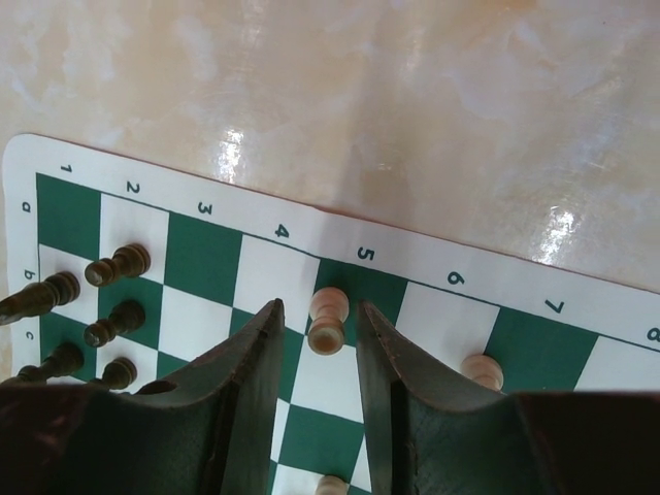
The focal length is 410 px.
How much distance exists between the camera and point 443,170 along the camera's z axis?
151 mm

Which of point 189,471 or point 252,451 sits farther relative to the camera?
point 252,451

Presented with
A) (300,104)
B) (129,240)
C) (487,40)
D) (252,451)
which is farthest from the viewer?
(129,240)

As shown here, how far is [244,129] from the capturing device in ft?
0.543

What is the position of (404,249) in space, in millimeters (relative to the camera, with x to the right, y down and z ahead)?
(30, -1, 161)

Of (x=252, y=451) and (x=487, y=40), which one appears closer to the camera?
(x=252, y=451)

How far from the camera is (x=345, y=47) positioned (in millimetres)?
148

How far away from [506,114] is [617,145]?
0.038 m

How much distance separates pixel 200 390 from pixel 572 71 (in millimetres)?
148

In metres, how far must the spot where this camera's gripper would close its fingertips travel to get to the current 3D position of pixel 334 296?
0.018

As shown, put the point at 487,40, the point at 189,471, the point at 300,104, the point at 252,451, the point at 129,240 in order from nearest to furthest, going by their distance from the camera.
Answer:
the point at 189,471, the point at 252,451, the point at 487,40, the point at 300,104, the point at 129,240

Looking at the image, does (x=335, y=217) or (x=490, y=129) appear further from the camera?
(x=335, y=217)

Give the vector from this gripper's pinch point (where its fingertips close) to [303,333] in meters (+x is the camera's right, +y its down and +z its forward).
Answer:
(-0.008, 0.017, 0.032)

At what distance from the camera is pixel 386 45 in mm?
145

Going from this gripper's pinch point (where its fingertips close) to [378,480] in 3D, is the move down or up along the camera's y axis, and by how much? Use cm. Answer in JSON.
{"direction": "down", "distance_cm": 3.1}

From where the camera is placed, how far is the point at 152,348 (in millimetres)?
205

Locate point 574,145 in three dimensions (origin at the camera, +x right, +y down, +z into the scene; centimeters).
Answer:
(8.5, -3.6, 13.9)

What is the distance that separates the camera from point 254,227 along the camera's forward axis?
175 millimetres

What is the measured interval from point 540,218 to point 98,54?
0.193 metres

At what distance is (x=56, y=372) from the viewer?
0.204m

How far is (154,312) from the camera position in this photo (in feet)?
0.653

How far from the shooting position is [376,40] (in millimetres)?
145

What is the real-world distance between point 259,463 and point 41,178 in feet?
0.599

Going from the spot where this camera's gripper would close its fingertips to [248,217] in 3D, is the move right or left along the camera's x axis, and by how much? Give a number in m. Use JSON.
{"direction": "left", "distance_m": 0.031}

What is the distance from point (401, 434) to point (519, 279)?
0.109 metres

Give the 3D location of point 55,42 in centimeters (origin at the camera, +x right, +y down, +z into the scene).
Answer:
(-12.1, -9.2, 17.6)

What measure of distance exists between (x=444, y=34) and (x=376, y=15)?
25 millimetres
